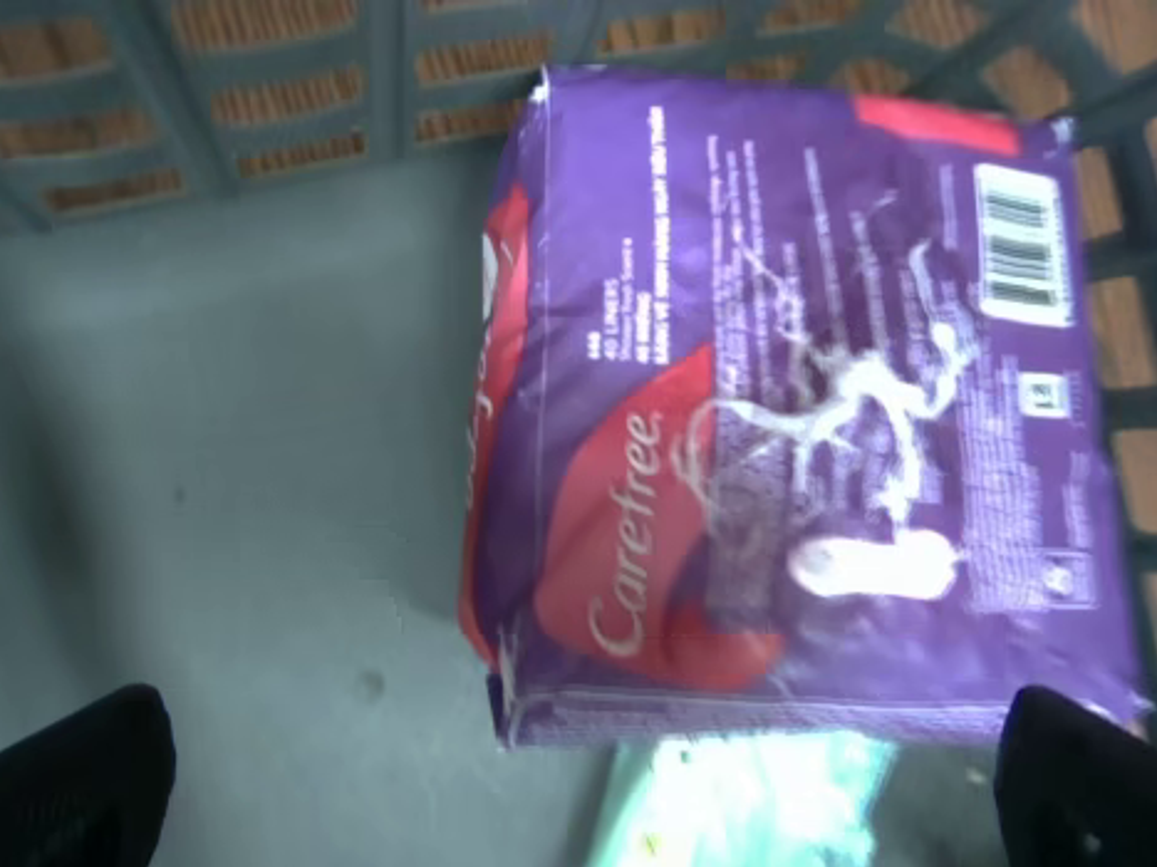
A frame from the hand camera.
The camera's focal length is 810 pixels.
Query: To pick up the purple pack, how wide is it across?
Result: 11.8 centimetres.
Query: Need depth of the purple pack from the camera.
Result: 13.1 centimetres.
